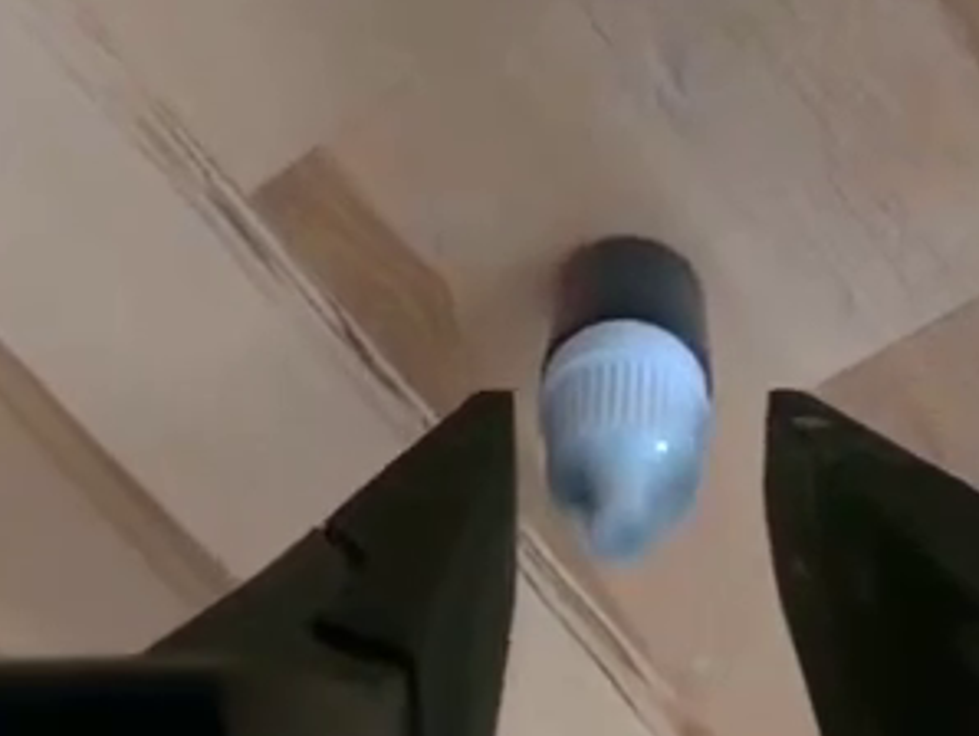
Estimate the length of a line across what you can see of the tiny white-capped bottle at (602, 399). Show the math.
Real size ~ 1.7 cm
Opposite edges: (540, 399), (711, 399)
Size in the image = 711 - 540 = 171 px
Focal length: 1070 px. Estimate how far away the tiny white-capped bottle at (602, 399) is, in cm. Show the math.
Depth = focal length * real size / size in the image = 1070 * 1.7 / 171 = 10.6 cm
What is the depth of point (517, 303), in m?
0.138
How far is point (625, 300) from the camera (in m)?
0.117
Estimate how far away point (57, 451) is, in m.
0.154
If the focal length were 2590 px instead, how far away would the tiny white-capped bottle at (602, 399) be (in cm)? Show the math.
Depth = focal length * real size / size in the image = 2590 * 1.7 / 171 = 25.7 cm
